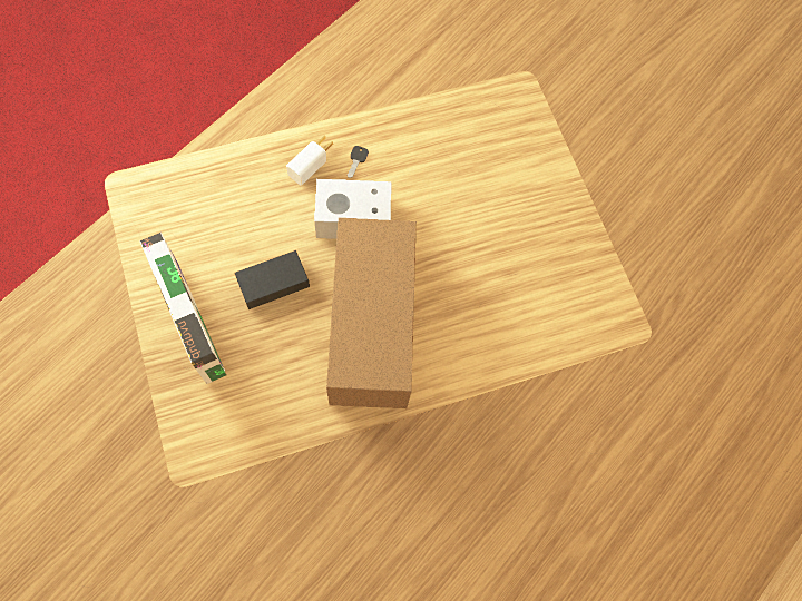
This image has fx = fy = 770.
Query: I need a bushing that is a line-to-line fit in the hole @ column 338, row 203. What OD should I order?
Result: 2.8 centimeters.
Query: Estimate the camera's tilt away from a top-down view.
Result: 21°.
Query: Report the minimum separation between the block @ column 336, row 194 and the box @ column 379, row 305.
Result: 1.1 centimeters.
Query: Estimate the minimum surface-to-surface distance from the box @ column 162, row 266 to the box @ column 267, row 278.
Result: 5.2 centimeters.
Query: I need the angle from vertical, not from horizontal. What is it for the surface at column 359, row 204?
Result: 90°.
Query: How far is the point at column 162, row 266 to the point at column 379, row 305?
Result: 23.6 centimeters.
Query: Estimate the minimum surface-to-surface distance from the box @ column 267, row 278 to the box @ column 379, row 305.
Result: 3.2 centimeters.
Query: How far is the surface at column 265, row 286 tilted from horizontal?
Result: 0°.
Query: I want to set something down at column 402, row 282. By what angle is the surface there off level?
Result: 0°.
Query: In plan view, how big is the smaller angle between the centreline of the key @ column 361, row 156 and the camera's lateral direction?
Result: 70°.
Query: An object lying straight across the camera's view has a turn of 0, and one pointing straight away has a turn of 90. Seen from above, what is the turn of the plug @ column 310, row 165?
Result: 50°.
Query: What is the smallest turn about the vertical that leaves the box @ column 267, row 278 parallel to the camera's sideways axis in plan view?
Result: 23°.
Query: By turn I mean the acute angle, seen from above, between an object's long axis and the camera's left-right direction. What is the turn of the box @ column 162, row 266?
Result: 63°.
